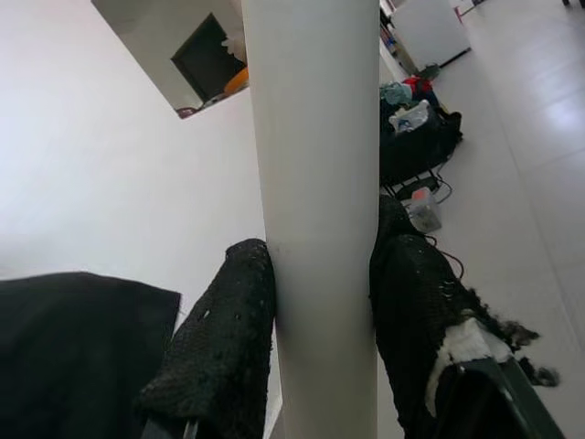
Is the point at <539, 306> nearer the camera than the point at <269, 176>, or is it the reverse?
point at <269, 176>
Is the point at <401, 212> nearer the camera than the point at <328, 42>, or is it the reverse?
point at <328, 42>
What's the straight distance from the point at <328, 42> over to the point at <311, 212> in centimeters? Leave out the unit.
3.4
In this picture, how far from the camera is the point at <326, 128> in centimeters? Leave out the unit.
7.4
For this image, determine the depth of the point at <355, 307>. Report lengths in centimeters. Leave out the unit.
8.6
how far away is the point at <311, 212> from the camera in this shot
Report lengths in centimeters. Leave out the unit.
7.9
